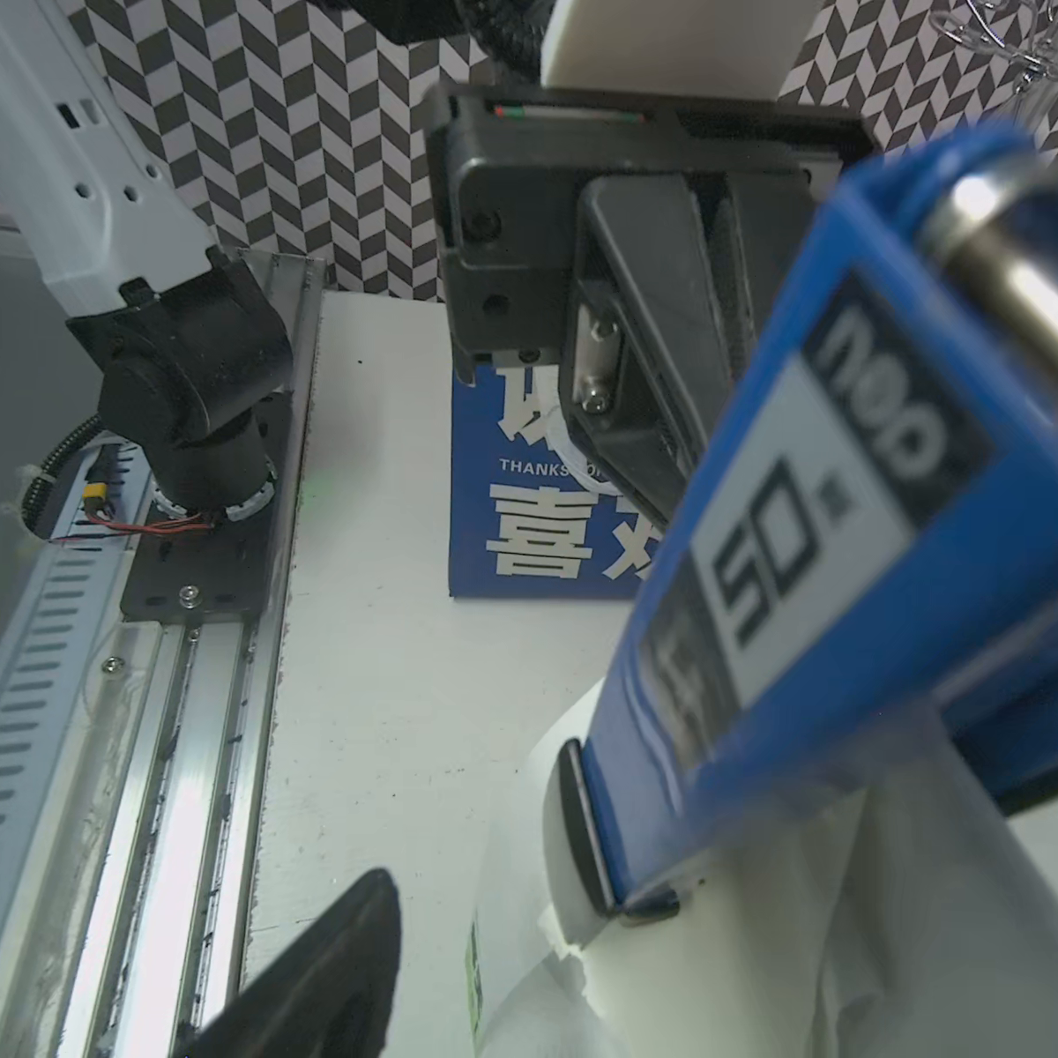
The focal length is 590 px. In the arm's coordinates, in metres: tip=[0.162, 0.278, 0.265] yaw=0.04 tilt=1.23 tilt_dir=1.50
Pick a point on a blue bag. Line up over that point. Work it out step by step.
Blue bag: pixel (533, 549)
Where the gripper would land: (455, 1051)
Error right in the picture ≈ 0.003 m
Error up in the picture ≈ 0.241 m
Picture right, in the arm's axes = (cos(yaw), sin(yaw)) = (cos(0.04), sin(0.04)) = (0.999, 0.040)
Picture up, in the arm's axes = (-sin(yaw), cos(yaw)) = (-0.040, 0.999)
Move = error right × picture right + error up × picture up = 0.003 × (0.999, 0.040) + 0.241 × (-0.040, 0.999) = (-0.007, 0.241) m
Goal = tip + move = (0.162, 0.278) + (-0.007, 0.241) = (0.155, 0.519) m
Distance to move = √((-0.007)² + 0.241²) = 0.241 m
Lined up to begin with (within 0.02 m)? 0.241 ≥ 0.02, so no
